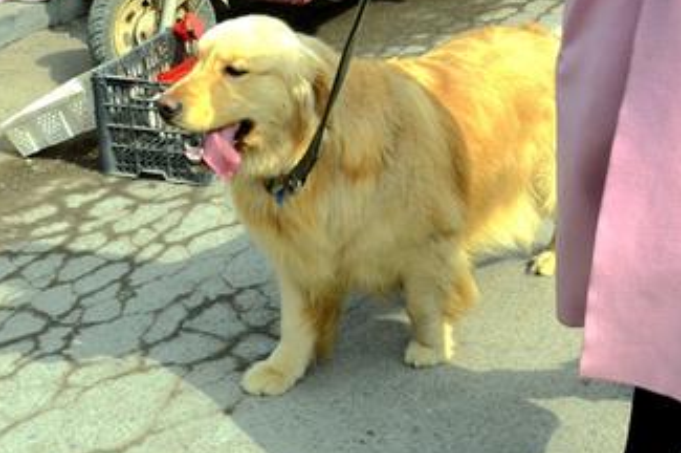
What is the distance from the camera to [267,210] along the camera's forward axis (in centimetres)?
313

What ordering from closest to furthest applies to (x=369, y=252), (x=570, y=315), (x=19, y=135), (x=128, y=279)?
(x=570, y=315), (x=369, y=252), (x=128, y=279), (x=19, y=135)

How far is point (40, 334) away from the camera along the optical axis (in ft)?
12.2

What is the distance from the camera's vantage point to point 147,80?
4.51 metres

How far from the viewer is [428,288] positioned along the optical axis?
3.29 metres

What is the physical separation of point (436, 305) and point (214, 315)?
82cm

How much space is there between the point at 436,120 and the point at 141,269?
1348mm

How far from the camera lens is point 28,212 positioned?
4556 mm

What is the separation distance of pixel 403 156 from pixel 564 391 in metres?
0.81

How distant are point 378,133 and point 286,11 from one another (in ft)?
12.6

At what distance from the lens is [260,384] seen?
3.33 m

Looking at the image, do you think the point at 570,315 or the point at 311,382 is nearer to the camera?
the point at 570,315

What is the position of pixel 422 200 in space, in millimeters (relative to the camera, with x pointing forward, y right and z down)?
(3191, 223, -71)

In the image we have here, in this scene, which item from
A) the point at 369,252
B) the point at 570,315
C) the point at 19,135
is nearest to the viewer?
the point at 570,315

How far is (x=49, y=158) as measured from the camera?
5045 mm

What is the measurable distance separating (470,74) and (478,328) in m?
0.78

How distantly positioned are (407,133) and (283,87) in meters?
0.42

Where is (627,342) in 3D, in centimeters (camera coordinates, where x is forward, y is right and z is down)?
(215, 53, 21)

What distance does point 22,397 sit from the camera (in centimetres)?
338

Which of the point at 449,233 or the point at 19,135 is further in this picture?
the point at 19,135

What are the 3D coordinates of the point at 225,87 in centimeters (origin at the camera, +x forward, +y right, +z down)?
(293, -29, -35)

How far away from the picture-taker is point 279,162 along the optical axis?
300 cm

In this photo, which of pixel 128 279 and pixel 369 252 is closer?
pixel 369 252
